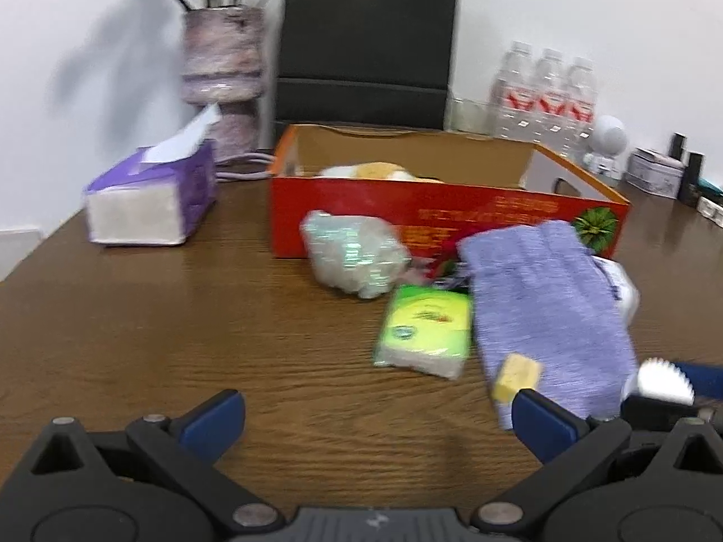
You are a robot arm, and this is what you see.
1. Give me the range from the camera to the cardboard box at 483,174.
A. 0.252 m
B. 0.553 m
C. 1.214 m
B
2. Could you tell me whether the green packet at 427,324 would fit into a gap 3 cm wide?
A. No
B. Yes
A
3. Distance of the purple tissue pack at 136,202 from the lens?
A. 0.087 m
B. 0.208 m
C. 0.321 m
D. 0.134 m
C
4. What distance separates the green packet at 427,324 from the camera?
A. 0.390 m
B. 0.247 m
B
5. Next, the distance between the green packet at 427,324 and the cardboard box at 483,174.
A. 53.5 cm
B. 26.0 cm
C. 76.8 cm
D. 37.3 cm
D
